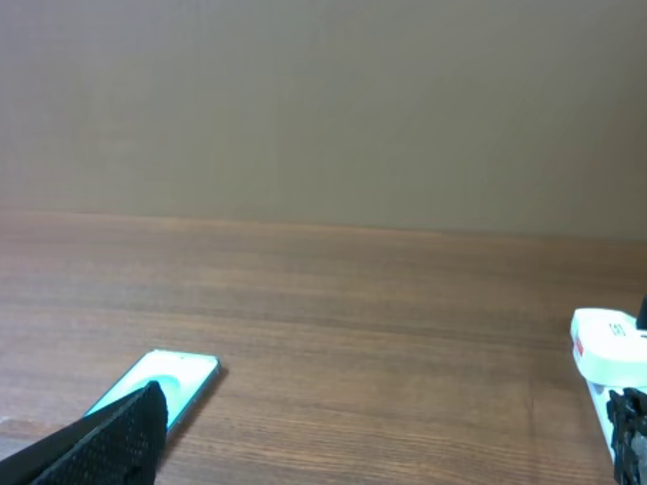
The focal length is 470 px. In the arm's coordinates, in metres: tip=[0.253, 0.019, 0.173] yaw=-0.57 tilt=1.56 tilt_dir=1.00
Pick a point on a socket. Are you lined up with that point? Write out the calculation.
Socket: at (629, 349)
Spot straight below the gripper: below the image
Error right in the image ≈ 0.165 m
Error up in the image ≈ 0.190 m
Image right, in the arm's axes = (cos(yaw), sin(yaw)) = (cos(-0.57), sin(-0.57)) = (0.842, -0.540)
Image up, in the arm's axes = (-sin(yaw), cos(yaw)) = (0.540, 0.842)
Move = error right × image right + error up × image up = 0.165 × (0.842, -0.540) + 0.190 × (0.540, 0.842) = (0.242, 0.071) m
Target = tip + move = (0.253, 0.019) + (0.242, 0.071) = (0.495, 0.090) m
Distance to move = √(0.242² + 0.071²) = 0.252 m
Lined up (within 0.02 m)? 0.252 ≥ 0.02, so no
